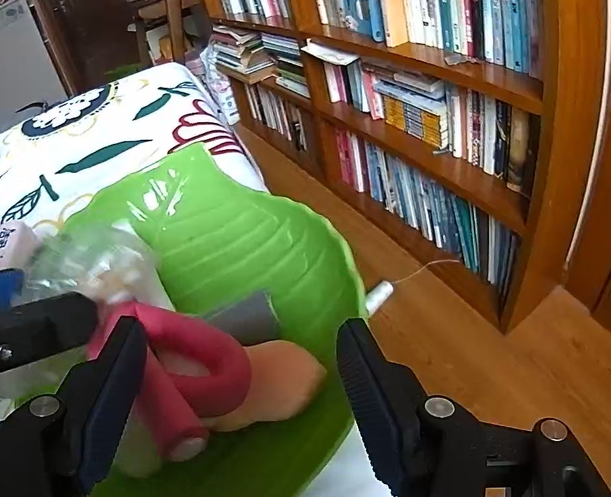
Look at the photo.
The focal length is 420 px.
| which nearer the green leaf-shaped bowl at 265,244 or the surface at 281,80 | green leaf-shaped bowl at 265,244 |
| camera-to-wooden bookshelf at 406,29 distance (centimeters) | 81.5 |
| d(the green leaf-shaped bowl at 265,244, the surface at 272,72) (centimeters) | 140.4 |
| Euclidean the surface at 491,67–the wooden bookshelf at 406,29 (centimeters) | 23.5 |
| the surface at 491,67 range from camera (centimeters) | 67.8 |
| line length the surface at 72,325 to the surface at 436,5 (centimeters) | 86.3 |
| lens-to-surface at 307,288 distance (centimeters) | 21.0 |
